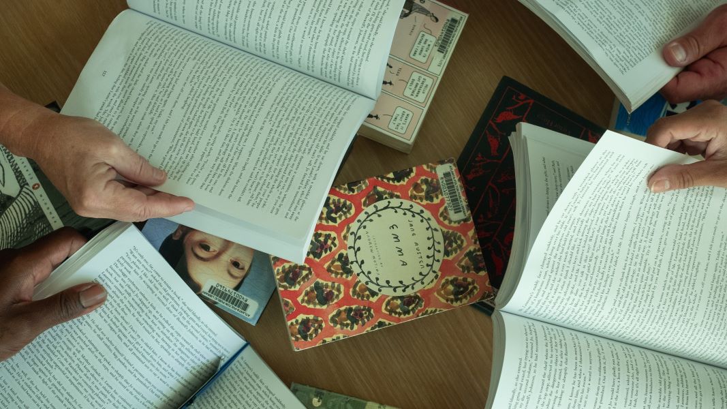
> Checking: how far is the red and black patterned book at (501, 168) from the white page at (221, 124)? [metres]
roughly 0.249m
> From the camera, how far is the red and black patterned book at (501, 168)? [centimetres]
That's 63.7cm.
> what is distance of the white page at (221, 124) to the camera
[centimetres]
57.3cm, roughly.
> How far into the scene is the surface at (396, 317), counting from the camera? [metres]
Maybe 0.605m.
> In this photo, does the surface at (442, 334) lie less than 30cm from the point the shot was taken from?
No.
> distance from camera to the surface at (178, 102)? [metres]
It's about 0.578m away.
